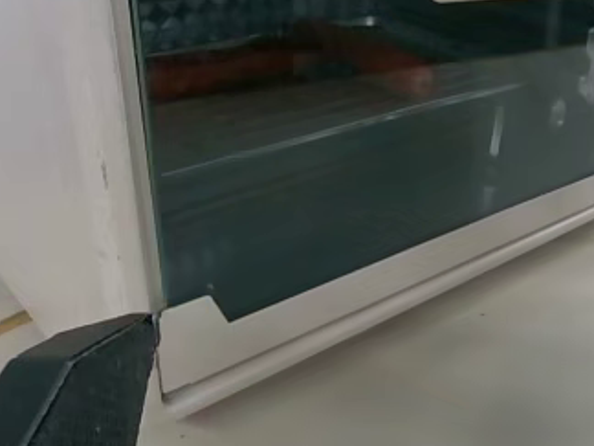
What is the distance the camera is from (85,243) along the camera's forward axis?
0.184 m

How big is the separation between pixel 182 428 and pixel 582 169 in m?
0.195

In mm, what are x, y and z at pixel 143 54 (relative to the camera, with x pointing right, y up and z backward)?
(-32, 35, -161)

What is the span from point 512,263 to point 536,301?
3.2 cm

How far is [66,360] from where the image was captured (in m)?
0.076

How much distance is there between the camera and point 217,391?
21.4 cm

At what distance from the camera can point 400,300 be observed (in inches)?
9.91

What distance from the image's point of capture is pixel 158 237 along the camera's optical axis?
0.180 m

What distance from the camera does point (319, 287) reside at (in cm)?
23.2

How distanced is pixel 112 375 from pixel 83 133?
9.1 cm

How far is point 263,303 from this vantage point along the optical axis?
22.0 centimetres

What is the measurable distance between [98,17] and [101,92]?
1.5cm

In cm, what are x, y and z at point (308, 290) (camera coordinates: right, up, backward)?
(0.4, -2.2, -23.0)

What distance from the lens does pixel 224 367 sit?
0.704 feet
